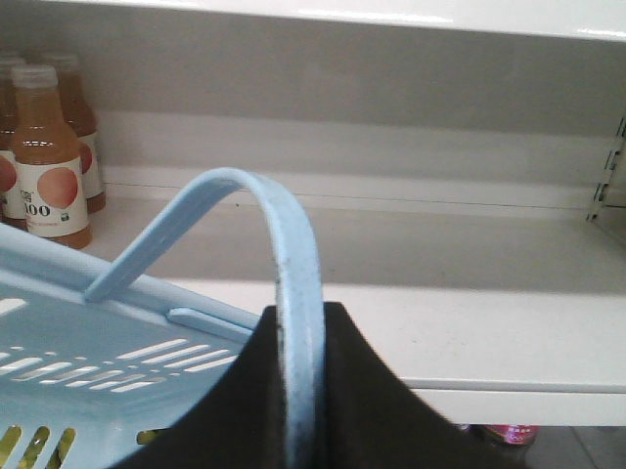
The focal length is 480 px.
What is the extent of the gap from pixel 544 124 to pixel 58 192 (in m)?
0.62

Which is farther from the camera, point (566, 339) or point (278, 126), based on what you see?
point (278, 126)

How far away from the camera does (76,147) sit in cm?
50.4

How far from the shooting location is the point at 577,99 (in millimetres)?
659

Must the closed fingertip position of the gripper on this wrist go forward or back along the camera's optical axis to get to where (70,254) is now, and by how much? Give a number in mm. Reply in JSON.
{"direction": "forward", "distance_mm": 40}

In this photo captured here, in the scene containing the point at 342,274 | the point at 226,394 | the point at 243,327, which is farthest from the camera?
the point at 342,274

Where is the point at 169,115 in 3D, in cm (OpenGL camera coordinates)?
(-17.9, 13.3, -64.6)

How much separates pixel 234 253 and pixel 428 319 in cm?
22.6

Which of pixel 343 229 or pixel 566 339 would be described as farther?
pixel 343 229

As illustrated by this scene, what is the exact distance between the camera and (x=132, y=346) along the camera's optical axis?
208 millimetres

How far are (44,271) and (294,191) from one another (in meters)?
0.54

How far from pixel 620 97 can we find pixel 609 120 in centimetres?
3.3

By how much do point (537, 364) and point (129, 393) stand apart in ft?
1.14

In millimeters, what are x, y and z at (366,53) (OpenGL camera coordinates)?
(82, 208, -622)

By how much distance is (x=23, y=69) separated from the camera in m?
0.46

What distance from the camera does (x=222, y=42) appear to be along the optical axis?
1.987 feet

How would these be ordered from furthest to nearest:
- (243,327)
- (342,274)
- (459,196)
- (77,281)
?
(459,196) → (342,274) → (243,327) → (77,281)

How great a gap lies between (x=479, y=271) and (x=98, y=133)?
522 millimetres

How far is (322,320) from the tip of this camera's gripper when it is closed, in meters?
0.03

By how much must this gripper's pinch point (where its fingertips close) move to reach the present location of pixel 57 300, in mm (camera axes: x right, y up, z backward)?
(-83, 1, -41)

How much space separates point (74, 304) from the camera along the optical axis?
16.7 centimetres

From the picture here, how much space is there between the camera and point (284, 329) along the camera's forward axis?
0.291ft

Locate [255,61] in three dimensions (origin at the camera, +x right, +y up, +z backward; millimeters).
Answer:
(-61, 197, -618)

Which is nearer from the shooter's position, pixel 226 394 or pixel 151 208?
pixel 226 394

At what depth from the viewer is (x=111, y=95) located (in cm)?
62.9

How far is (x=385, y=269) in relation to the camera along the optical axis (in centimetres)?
55.8

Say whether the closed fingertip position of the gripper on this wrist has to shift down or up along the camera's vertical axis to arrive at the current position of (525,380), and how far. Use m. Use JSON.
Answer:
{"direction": "down", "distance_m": 0.112}
